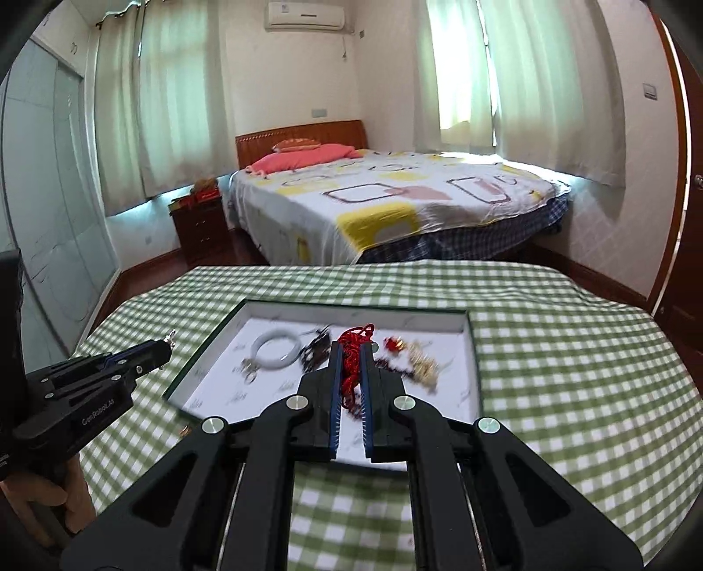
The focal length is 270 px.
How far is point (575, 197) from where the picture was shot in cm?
110.5

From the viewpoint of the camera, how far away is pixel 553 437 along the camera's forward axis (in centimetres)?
18.0

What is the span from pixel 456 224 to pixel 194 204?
194.2 cm

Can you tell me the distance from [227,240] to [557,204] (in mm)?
2347

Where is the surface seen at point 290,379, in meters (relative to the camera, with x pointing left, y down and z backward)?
(0.072, 0.113, -0.299)

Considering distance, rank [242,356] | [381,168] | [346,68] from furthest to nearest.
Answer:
1. [346,68]
2. [381,168]
3. [242,356]

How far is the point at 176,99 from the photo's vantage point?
1581mm

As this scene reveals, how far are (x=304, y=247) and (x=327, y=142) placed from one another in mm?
2162

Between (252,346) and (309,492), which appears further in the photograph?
(252,346)

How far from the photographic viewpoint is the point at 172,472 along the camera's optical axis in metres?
0.045

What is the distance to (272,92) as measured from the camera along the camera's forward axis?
2073 mm

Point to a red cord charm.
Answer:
[353,351]

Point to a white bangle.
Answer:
(274, 351)

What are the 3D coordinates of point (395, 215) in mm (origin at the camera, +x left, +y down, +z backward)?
(-107, -167, -640)

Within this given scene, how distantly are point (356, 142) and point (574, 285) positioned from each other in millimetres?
2716

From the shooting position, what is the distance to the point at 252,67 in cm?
184.7

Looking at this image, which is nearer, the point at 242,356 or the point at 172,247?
the point at 242,356

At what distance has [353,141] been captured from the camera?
8.585 feet

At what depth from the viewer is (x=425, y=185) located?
89.2 centimetres
